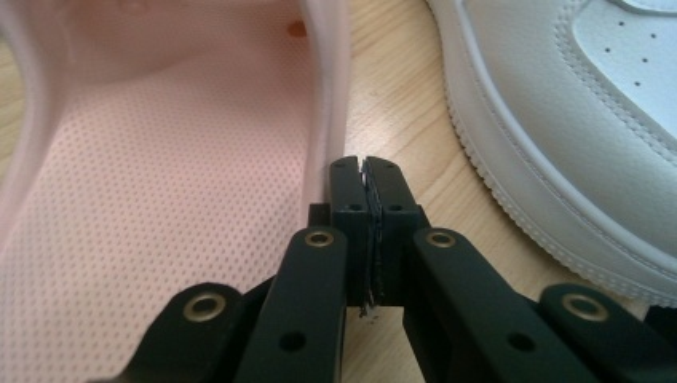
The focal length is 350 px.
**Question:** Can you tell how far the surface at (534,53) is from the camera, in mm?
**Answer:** I'd estimate 112 mm.

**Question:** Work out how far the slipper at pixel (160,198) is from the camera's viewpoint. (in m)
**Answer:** I'd say 0.123 m.

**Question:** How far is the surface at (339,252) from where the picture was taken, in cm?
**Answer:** The depth is 7.1 cm.

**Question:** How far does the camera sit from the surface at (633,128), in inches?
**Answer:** Looks like 3.7 in.

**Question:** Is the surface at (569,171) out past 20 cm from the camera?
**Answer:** Nope.

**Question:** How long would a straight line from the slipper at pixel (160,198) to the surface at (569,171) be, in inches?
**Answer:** Roughly 5.4 in.

